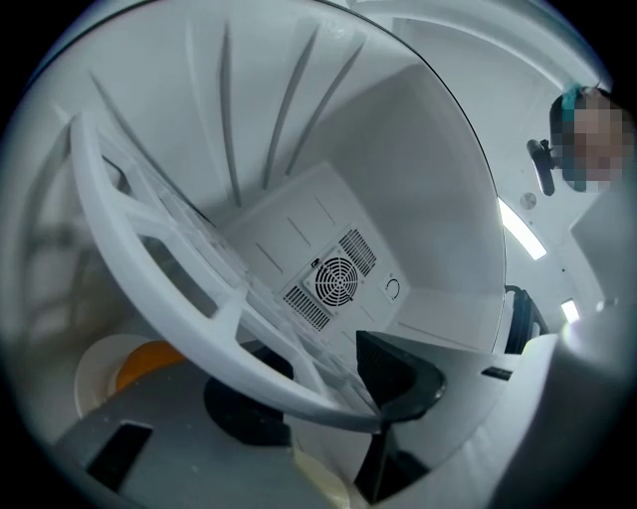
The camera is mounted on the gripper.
How far apart are the surface at x=313, y=252 and the surface at x=354, y=204 in real space, point to point?
A. 22.9 cm
B. 12.1 cm
C. 43.3 cm
B

So how far is the surface at x=383, y=272 from the surface at x=338, y=220?
A. 14.3 cm
B. 24.1 cm
A

Taking 60 cm as the threshold, is the surface at x=393, y=285 beyond it from the camera?
A. No
B. Yes
A

What depth does the camera see the surface at x=313, y=252 at?
A. 23.0 cm
B. 36.8 cm
C. 14.4 cm
D. 9.0 cm
A

Which is farther away in this picture, the surface at x=453, y=241 or the surface at x=354, y=204?
A. the surface at x=453, y=241
B. the surface at x=354, y=204
B

Give the depth of the surface at x=405, y=318 relative to the camera.
A. 57.0 cm
B. 27.8 cm
B

How far away from the viewer does the surface at x=383, y=272 sit?
A. 19.3 cm
B. 8.3 cm
C. 12.7 cm
D. 29.3 cm
D

